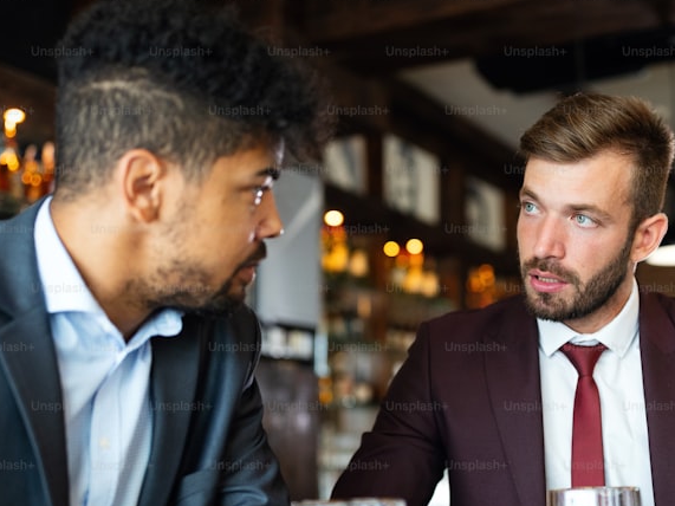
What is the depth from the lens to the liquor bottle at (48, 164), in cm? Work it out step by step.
Edges: (48, 141), (48, 194)
Real size across the line of sight ~ 20.0 cm
Apparent size = 194 - 141 = 53 px
Focal length ~ 1060 px
Depth = focal length * real size / apparent size = 1060 * 20.0 / 53 = 400.0 cm
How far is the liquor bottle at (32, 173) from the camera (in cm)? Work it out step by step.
Edges: (31, 143), (31, 204)
Real size across the line of sight ~ 22.5 cm
Apparent size = 204 - 143 = 61 px
Depth = focal length * real size / apparent size = 1060 * 22.5 / 61 = 391.0 cm
